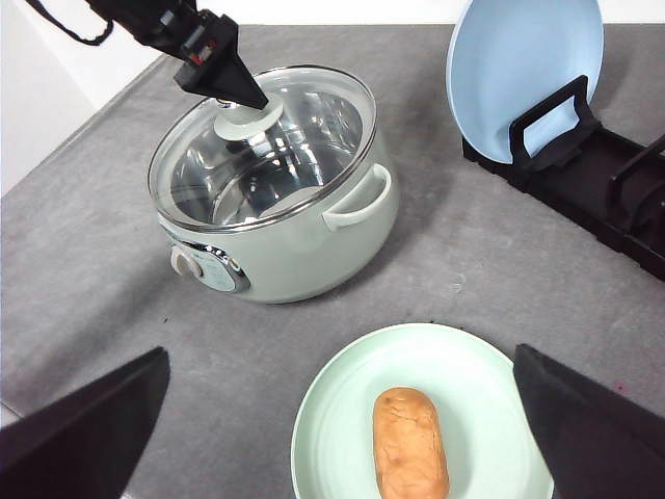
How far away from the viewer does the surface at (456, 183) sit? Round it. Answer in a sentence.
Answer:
That's 55 centimetres.
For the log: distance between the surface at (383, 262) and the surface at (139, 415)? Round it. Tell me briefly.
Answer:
Straight line: 41 centimetres.
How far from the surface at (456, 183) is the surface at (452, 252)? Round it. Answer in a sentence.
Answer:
It comes to 10 centimetres.
